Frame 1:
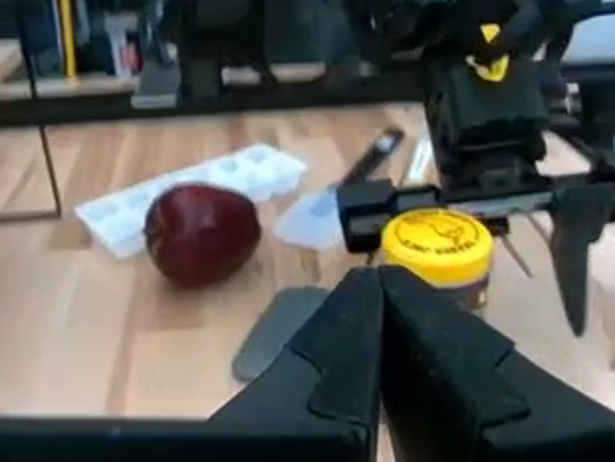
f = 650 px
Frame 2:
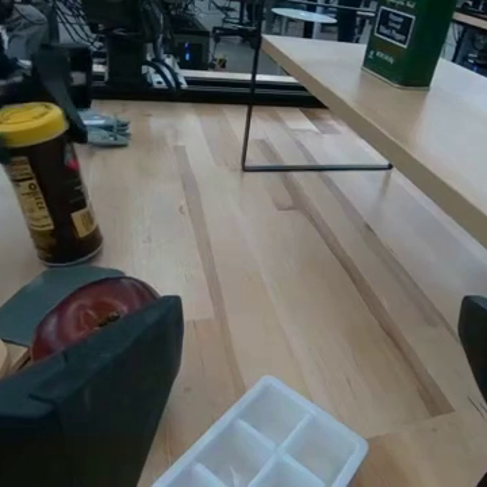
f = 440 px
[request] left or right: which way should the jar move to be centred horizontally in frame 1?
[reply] left
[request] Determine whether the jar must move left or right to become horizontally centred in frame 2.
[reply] right
